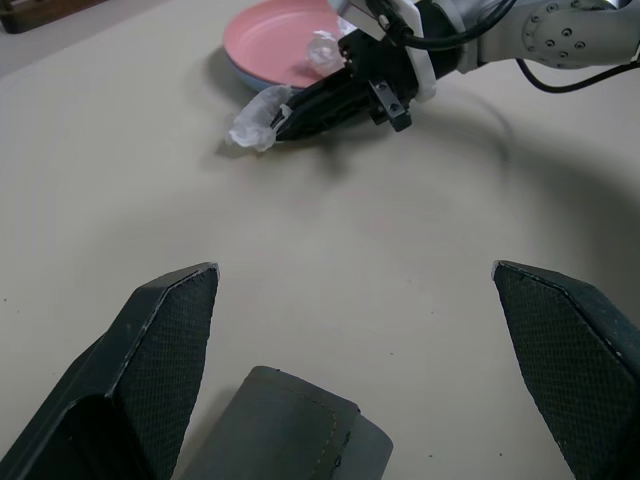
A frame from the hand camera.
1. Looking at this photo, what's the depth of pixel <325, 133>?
0.31 meters.
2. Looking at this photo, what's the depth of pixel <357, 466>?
0.15 meters.
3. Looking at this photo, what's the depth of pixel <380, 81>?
0.26 meters.
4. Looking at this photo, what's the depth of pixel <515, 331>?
0.09 meters.
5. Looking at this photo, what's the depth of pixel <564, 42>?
0.25 meters.
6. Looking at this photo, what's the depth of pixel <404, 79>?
0.26 meters.
